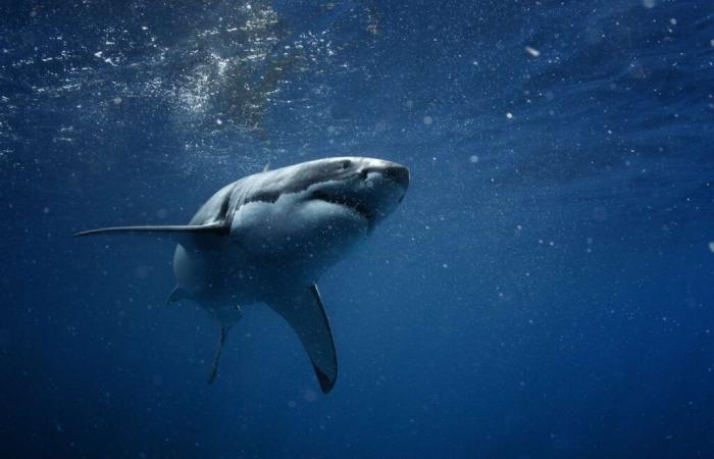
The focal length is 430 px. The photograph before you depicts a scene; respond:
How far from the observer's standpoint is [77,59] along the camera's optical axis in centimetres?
1114

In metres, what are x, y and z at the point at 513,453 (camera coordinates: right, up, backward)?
(11.08, -15.84, -30.12)

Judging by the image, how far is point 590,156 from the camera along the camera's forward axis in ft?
61.5

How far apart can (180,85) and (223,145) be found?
486 cm

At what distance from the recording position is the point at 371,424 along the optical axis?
5997 cm

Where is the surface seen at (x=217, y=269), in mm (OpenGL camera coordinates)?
(-1492, -432, -4562)

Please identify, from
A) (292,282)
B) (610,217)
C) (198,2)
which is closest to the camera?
(292,282)

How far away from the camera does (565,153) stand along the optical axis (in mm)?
18625

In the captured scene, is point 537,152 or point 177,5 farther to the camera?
point 537,152

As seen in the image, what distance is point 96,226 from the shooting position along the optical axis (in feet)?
91.4

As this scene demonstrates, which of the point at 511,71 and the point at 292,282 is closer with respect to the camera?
the point at 292,282

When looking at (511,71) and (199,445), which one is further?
(199,445)

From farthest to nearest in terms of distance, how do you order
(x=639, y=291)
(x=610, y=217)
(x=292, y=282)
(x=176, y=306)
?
(x=639, y=291) → (x=176, y=306) → (x=610, y=217) → (x=292, y=282)

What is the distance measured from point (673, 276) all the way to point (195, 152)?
5881cm

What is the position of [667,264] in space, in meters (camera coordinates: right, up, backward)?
(32.89, -3.73, -45.09)

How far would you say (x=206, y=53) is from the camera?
37.7 ft

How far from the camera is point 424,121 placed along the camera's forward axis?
16.4 metres

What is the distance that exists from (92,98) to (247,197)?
12.3 m

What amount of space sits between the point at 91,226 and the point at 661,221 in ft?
125

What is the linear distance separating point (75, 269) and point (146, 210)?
16169 mm

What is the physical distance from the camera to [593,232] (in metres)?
31.7

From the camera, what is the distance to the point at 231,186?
4520mm

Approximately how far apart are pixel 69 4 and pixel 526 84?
1234 cm
